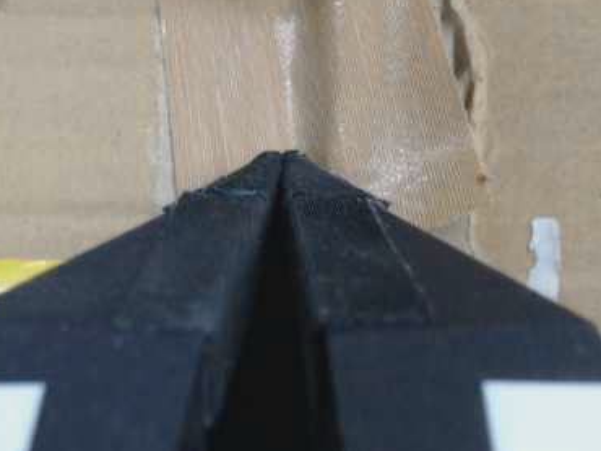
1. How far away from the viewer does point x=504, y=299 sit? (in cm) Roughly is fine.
8 centimeters
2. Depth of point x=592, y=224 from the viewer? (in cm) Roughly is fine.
14 centimeters
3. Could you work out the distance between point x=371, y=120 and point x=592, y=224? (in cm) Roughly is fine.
4 centimeters
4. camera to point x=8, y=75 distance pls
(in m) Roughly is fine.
0.15 meters
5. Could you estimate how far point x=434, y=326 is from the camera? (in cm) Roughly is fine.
8 centimeters
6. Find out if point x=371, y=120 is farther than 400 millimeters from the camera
Nope
